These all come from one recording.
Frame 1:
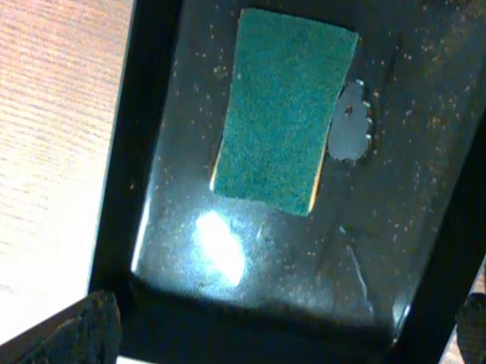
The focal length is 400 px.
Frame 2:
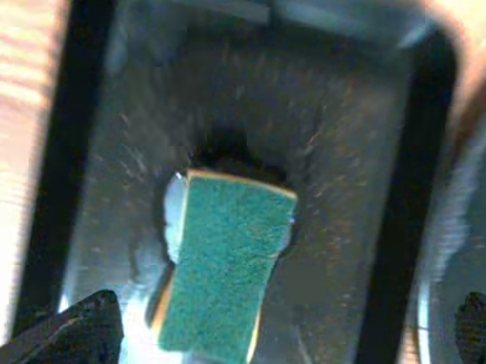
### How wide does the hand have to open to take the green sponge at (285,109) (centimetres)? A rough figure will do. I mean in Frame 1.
Looks like 5 cm.

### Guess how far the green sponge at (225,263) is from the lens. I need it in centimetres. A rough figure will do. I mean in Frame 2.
The depth is 20 cm.

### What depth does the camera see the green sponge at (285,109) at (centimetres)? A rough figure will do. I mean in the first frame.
Looks like 19 cm.

